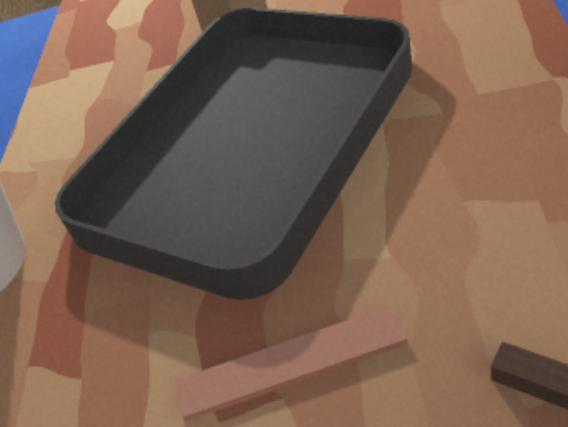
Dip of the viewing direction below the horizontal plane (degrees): 45
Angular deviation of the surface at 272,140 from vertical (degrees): 90
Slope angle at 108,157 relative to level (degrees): 89
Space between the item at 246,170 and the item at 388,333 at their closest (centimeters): 3.0
